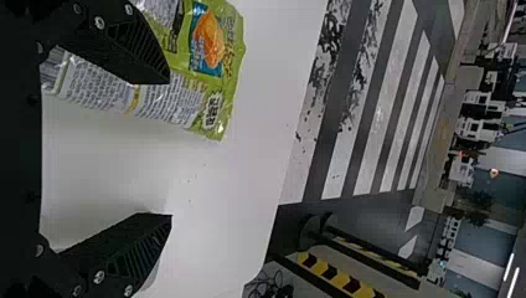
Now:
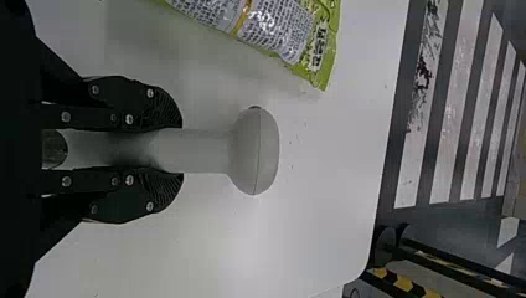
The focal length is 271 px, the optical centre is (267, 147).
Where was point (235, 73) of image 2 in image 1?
[135, 131]
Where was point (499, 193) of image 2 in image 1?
[412, 185]
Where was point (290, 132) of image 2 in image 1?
[189, 173]
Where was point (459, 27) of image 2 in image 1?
[394, 40]
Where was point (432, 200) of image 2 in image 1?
[355, 192]
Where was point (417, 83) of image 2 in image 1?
[352, 88]
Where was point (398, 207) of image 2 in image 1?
[325, 199]
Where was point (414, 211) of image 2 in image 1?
[340, 202]
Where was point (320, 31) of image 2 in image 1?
[212, 100]
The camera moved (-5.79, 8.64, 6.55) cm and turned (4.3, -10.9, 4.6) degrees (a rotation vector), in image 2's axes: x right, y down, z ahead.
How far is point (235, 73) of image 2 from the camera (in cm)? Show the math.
In image 1: (135, 131)
Lens distortion: small
Corrected for the turn = (135, 131) rotated by (-4.3, 10.9, -4.6) degrees = (194, 160)
Disparity in y = 160 - 73 = 87 px
Pixels from centre = 160 - 147 = 13 px
Depth = (focal length × move down - pixels from centre × move ahead) / disparity = (271 × 8.64 - 13 × 6.55) / 87 = (2341.44 - 85.15) / 87 = 2256.29 / 87 = 25.9 cm
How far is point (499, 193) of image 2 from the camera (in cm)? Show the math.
In image 1: (412, 185)
Lens distortion: small
Corrected for the turn = (412, 185) rotated by (-4.3, 10.9, -4.6) degrees = (493, 197)
Disparity in x = 493 - 499 = -6 px, too small to triangulate
Depth ≈ 451.1 cm
